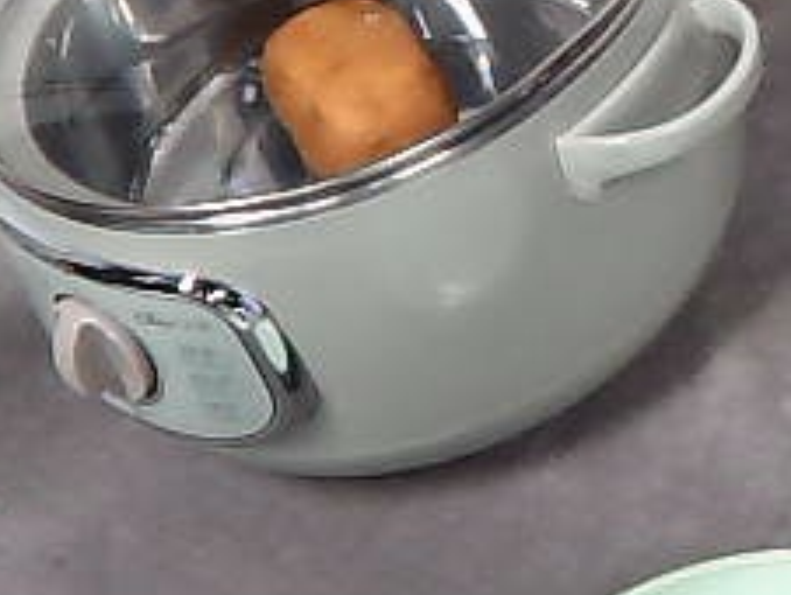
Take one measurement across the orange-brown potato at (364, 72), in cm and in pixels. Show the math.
Actual size ≈ 5.4 cm
Endpoints: (281, 114), (421, 44)
Apparent size = √((421 − 281)² + (114 − 44)²) = 157 px
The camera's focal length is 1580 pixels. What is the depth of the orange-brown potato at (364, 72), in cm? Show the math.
Depth = focal length × actual size / apparent size = 1580 × 5.4 / 157 = 54.3 cm
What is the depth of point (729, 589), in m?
0.437
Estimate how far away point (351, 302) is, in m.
0.439
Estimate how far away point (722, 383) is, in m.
0.511
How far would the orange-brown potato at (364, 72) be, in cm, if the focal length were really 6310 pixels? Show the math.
Depth = focal length × actual size / apparent size = 6310 × 5.4 / 157 = 217.0 cm
